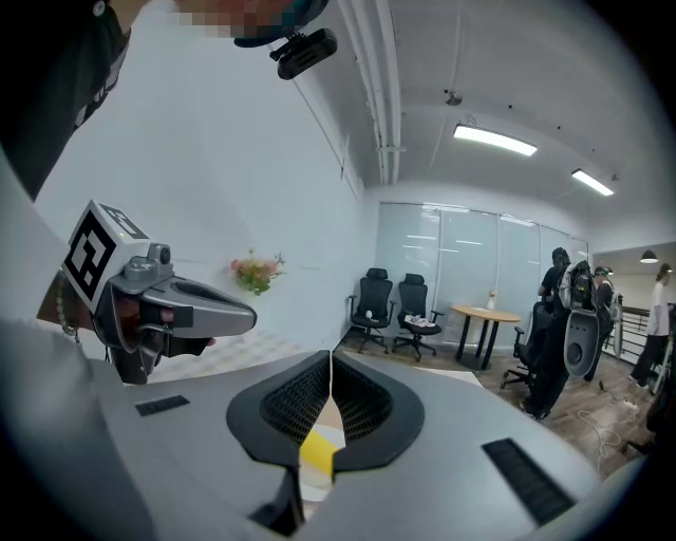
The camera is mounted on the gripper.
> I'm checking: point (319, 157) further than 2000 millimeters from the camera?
nope
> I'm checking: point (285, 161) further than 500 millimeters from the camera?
yep
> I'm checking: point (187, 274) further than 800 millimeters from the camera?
nope
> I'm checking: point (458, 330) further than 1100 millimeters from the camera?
yep
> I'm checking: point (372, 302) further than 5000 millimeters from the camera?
nope
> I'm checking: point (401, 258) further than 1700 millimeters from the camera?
yep
